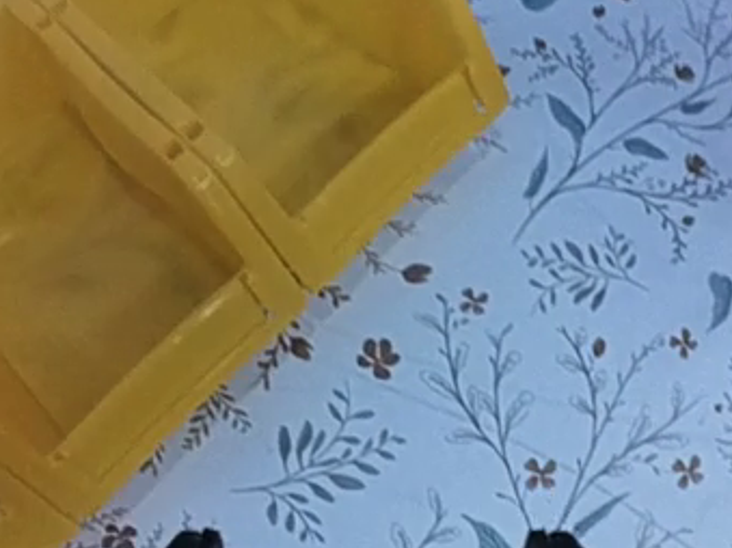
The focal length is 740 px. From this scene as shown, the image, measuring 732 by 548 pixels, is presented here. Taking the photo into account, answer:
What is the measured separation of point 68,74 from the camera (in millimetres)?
264

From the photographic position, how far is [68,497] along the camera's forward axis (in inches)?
9.43

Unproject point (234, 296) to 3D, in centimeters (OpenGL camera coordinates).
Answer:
(-4.6, -0.8, -25.7)

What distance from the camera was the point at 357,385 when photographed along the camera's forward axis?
0.955ft

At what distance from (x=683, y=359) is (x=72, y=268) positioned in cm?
26.5

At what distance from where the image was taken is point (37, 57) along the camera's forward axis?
0.289m

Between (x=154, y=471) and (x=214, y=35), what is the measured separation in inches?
8.19

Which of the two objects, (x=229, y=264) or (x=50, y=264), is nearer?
(x=229, y=264)

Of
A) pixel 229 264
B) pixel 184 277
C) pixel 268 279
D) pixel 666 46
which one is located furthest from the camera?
pixel 666 46

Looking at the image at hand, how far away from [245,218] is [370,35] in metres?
0.128

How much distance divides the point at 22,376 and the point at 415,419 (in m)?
0.165

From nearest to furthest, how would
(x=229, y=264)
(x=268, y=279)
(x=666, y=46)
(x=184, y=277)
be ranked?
(x=268, y=279) < (x=229, y=264) < (x=184, y=277) < (x=666, y=46)

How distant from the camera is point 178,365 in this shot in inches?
9.94

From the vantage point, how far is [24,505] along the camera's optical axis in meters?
0.231

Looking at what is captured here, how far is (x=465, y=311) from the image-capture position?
0.300 meters

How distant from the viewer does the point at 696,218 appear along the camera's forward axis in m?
0.312

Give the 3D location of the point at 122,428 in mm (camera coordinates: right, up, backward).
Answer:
(-85, -56, -247)

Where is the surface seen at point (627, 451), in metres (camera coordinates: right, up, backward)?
(0.104, -0.073, -0.278)

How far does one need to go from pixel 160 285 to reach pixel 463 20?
165 mm

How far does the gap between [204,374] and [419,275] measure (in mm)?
100

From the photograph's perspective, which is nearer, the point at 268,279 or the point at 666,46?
the point at 268,279

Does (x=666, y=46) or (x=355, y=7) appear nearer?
(x=355, y=7)

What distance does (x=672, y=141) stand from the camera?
325 mm
